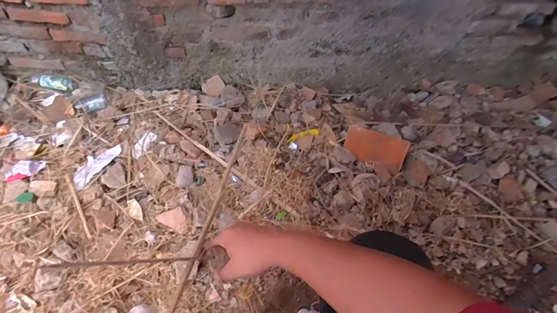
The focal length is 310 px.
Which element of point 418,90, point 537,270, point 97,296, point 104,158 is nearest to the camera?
point 97,296

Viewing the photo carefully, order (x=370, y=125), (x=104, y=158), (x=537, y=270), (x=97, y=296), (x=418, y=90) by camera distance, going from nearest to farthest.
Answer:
(x=97, y=296), (x=537, y=270), (x=104, y=158), (x=370, y=125), (x=418, y=90)

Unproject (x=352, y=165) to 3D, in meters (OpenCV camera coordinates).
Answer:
(0.245, 0.029, 1.023)

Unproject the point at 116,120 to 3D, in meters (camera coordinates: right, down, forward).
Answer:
(-0.609, -0.137, 1.162)

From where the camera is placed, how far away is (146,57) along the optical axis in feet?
3.92

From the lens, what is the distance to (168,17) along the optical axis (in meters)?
1.11

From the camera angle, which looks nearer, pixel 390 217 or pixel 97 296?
pixel 97 296

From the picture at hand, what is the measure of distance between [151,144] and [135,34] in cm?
42.0

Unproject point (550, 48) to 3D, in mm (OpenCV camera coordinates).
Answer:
(1171, -466, 1329)

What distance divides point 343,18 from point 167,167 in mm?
832

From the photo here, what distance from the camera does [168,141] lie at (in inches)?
42.04

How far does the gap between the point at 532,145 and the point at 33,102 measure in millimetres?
1917

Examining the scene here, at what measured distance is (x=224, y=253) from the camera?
465mm

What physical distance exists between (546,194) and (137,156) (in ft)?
4.55

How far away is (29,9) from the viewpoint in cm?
107.8

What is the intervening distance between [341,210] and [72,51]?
3.797ft

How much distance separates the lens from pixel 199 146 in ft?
3.47

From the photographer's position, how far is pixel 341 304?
39.4 cm

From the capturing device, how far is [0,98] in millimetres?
1194

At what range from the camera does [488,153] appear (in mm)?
1143

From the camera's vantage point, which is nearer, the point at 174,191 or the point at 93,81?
the point at 174,191

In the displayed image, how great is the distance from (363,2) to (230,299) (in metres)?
1.08

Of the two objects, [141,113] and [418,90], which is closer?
[141,113]
